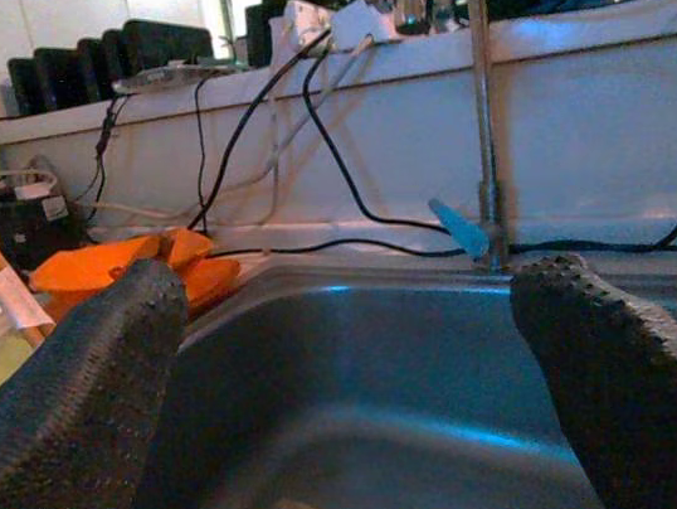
In this image, the depth of the surface at (339, 266) is roughly 0.578 m.
From the surface at (262, 154) to the surface at (339, 266) it is 0.173 m.
The distance between the lens and the surface at (287, 285) is 0.553 m.
The image puts the surface at (340, 343) at a depth of 0.542 m.
In terms of distance to the camera, between the surface at (671, 77) and the surface at (262, 154) the larger belongs to the surface at (262, 154).
